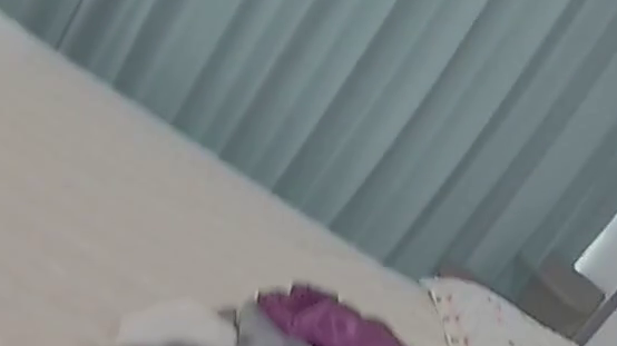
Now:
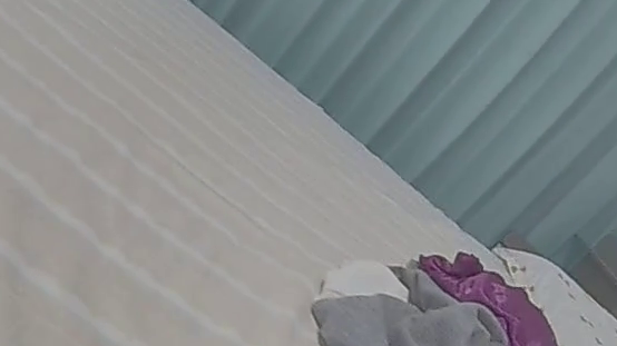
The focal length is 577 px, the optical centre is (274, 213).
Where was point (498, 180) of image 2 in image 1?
[425, 208]
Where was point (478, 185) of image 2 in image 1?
[404, 216]
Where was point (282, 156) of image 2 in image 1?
[124, 201]
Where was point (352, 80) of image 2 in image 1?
[254, 124]
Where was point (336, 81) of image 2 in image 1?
[237, 127]
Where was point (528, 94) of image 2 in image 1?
[440, 113]
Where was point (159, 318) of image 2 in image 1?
out of view
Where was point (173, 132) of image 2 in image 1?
out of view
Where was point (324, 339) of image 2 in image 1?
out of view
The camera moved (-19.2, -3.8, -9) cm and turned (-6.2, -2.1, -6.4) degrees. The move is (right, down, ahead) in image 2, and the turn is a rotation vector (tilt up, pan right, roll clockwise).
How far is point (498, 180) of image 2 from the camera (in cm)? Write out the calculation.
In image 1: (425, 208)
Lens distortion: too large to triangulate
Estimated depth: about 174.5 cm
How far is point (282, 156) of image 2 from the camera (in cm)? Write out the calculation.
In image 1: (124, 201)
Lens distortion: small
Corrected for the turn = (124, 201) rotated by (6.2, 2.1, 6.4) degrees = (151, 123)
Parallax in x = 151 - 282 = -131 px
Pixels from centre = 151 - 274 = -123 px
Depth = (focal length * move right - pixels from centre * move ahead) / parallax = (577 * (-19.2) - (-123) * (-9)) / (-131) = (-11078.4 - 1107) / (-131) = -12185.4 / (-131) = 93.0 cm
